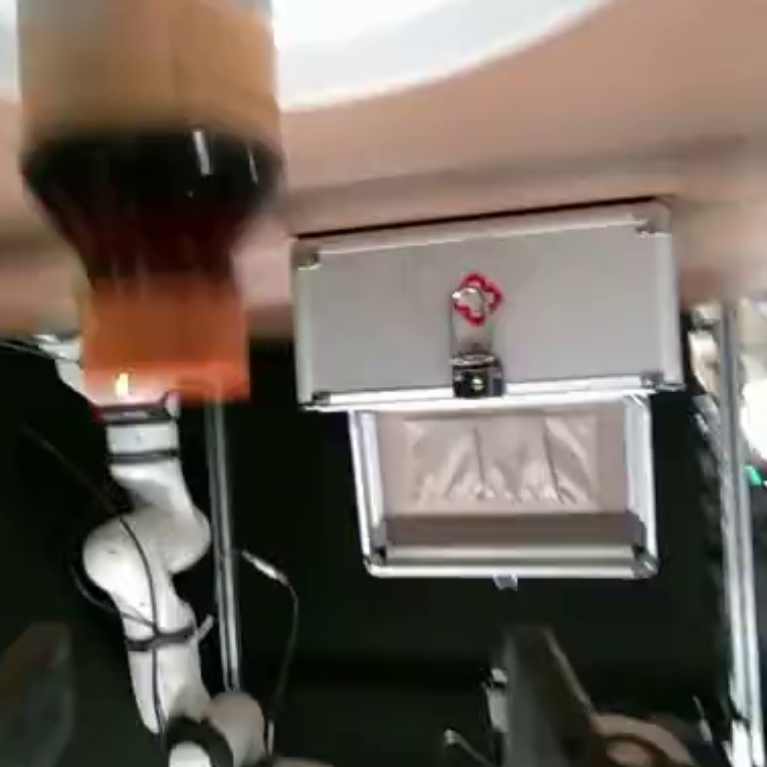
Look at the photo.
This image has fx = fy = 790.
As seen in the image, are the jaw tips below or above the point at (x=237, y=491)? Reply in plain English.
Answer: The jaw tips appear below the point at (x=237, y=491) in the image.
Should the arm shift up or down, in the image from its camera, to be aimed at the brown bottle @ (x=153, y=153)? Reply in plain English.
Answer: Head up to aim at the brown bottle @ (x=153, y=153).
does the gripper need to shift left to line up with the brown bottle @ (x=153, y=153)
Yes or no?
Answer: Yes
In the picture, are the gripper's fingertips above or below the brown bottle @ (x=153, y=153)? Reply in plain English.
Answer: In the picture, the gripper's fingertips are below the brown bottle @ (x=153, y=153).
